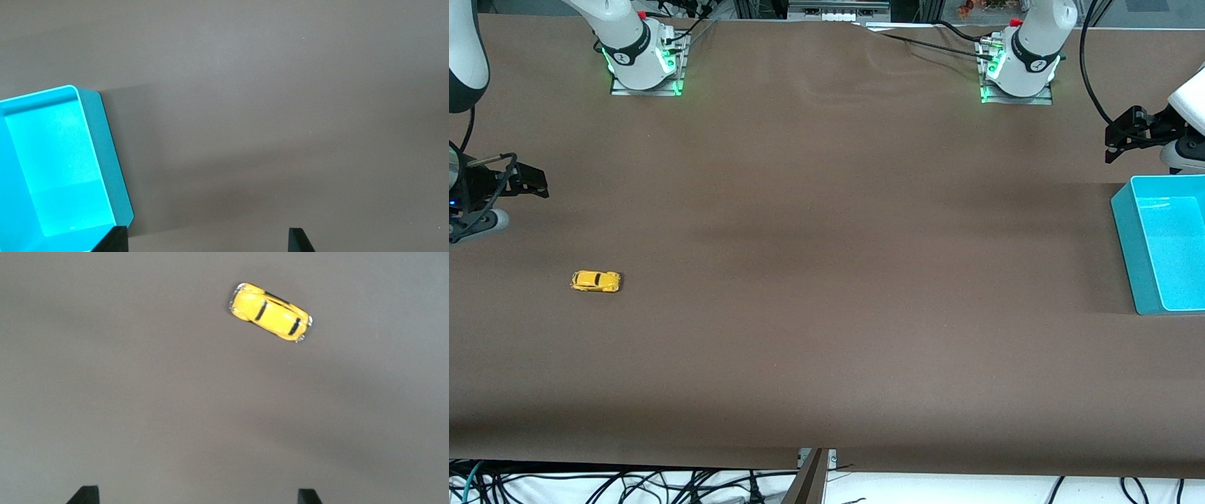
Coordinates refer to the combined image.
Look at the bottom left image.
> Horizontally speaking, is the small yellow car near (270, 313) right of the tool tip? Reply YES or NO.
YES
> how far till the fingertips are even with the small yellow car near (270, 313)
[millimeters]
289 millimeters
